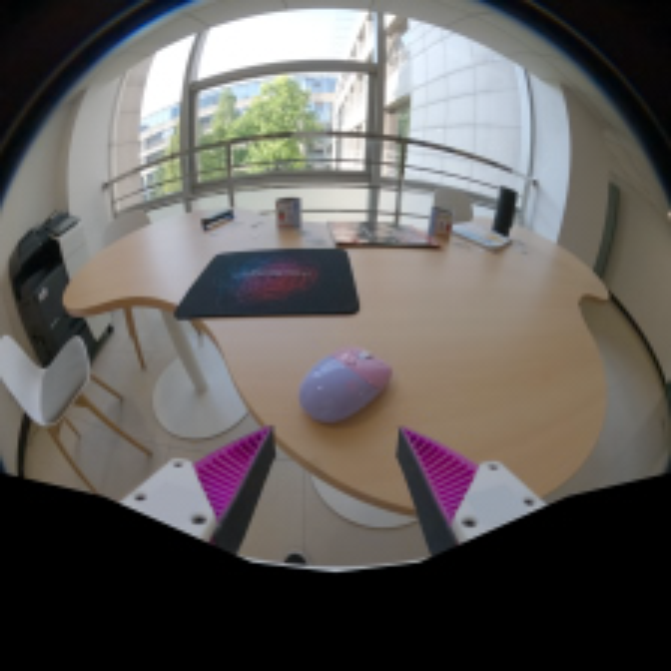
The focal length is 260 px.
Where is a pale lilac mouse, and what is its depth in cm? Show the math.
Position in the image: (342, 381)
Endpoints: (311, 416), (370, 357)
Span in pixels = √((370 − 311)² + (416 − 357)²) = 83 px
Physical span ≈ 8.1 cm
Depth = focal length × physical span ÷ span in pixels = 260 × 8.1 ÷ 83 = 25.4 cm
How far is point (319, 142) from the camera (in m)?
1.544
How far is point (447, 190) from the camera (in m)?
1.440
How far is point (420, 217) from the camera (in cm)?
191.2
